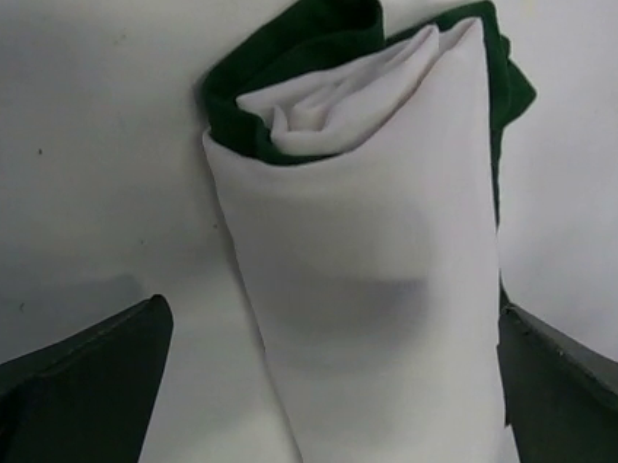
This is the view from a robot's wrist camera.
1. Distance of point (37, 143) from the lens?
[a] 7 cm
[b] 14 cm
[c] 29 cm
[b] 14 cm
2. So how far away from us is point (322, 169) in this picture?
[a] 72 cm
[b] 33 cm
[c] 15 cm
[c] 15 cm
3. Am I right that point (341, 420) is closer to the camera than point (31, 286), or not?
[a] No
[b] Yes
[a] No
